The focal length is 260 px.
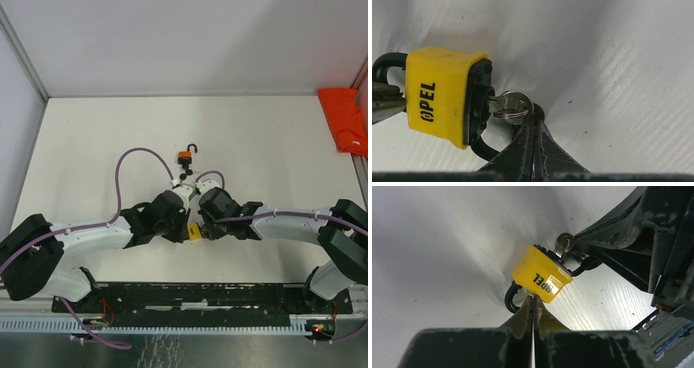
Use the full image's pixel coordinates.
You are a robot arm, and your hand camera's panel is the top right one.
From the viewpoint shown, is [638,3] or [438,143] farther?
[438,143]

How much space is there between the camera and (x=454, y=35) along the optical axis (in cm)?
14.6

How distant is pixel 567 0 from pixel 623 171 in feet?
0.34

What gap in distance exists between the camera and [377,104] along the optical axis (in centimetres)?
11.4

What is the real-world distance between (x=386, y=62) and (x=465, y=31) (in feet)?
0.15

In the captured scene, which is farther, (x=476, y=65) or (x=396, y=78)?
(x=396, y=78)

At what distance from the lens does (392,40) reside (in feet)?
0.49

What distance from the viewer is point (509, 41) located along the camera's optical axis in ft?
0.47

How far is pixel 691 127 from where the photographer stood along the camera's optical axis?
5.70 inches

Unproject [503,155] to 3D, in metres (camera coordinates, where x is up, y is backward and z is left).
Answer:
(-0.023, -0.093, 0.010)

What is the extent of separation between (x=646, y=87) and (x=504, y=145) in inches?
3.50

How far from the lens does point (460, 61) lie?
0.12 meters

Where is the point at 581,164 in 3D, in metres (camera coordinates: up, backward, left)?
(-0.045, -0.159, -0.030)

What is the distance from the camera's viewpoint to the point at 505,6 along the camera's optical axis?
0.455 feet

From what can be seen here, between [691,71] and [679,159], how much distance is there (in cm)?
5.2

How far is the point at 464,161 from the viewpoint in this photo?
0.17 m

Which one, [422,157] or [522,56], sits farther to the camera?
[422,157]
